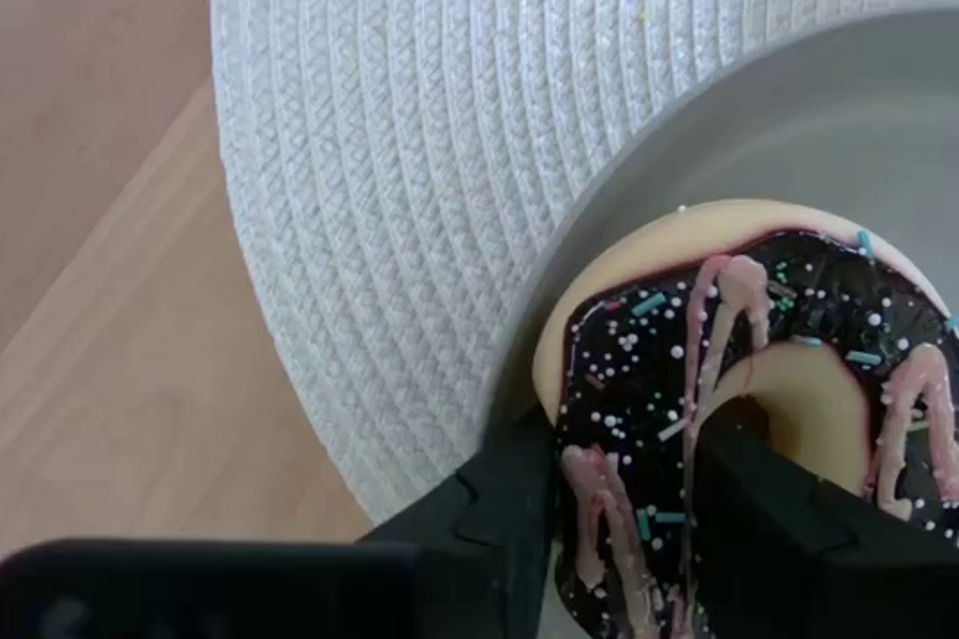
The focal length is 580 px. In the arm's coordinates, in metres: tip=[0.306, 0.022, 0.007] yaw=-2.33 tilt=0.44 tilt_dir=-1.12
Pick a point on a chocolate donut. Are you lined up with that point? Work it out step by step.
Chocolate donut: pixel (756, 413)
Spot straight below the gripper: (599, 431)
Error right in the picture ≈ 0.026 m
Error up in the picture ≈ 0.004 m
Picture right, in the arm's axes = (cos(yaw), sin(yaw)) = (cos(-2.33), sin(-2.33)) = (-0.688, -0.725)
Picture up, in the arm's axes = (-sin(yaw), cos(yaw)) = (0.725, -0.688)
Move = error right × picture right + error up × picture up = 0.026 × (-0.688, -0.725) + 0.004 × (0.725, -0.688) = (-0.015, -0.022) m
Goal = tip + move = (0.306, 0.022) + (-0.015, -0.022) = (0.291, 0.000) m
Distance to move = √((-0.015)² + (-0.022)²) = 0.027 m
Lined up (within 0.02 m)? 0.027 ≥ 0.02, so no
